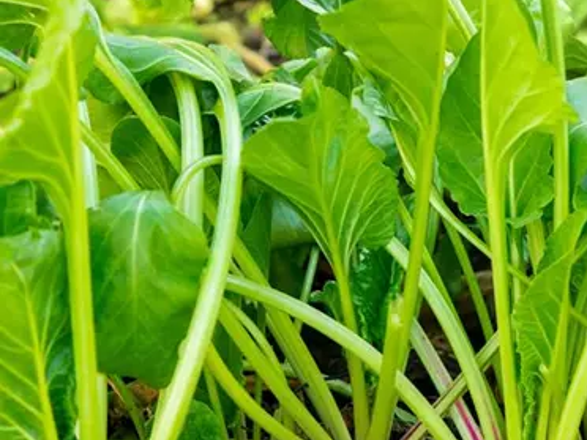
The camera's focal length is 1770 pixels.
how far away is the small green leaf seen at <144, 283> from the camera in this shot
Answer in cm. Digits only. 98.4
